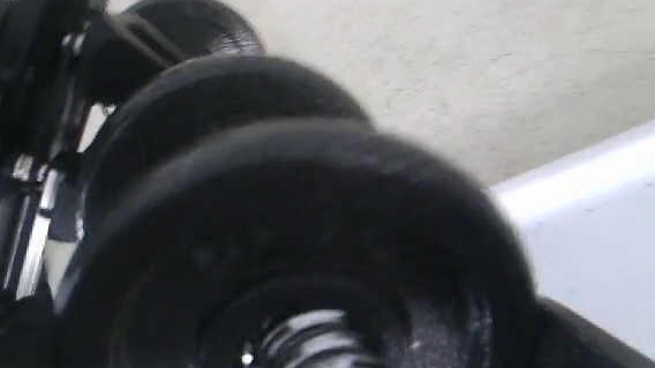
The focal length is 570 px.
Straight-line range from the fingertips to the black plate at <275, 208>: 4cm.
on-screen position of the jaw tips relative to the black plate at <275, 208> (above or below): Below.
